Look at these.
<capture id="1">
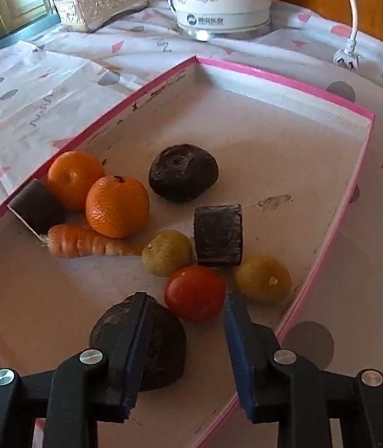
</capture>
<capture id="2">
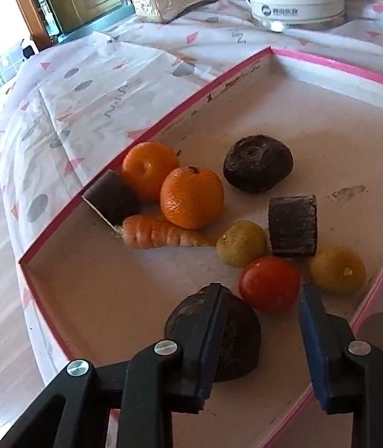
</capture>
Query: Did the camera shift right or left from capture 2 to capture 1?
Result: right
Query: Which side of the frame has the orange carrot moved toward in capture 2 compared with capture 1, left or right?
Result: right
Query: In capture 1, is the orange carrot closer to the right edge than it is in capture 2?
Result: no
